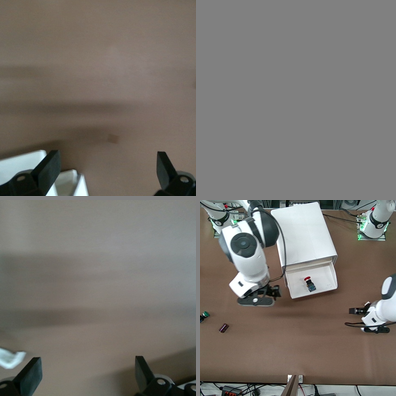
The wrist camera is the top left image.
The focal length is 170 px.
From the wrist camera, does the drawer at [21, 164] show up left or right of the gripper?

left

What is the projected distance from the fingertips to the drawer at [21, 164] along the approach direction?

13.7 centimetres

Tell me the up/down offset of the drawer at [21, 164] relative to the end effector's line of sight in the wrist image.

down by 8.8 centimetres

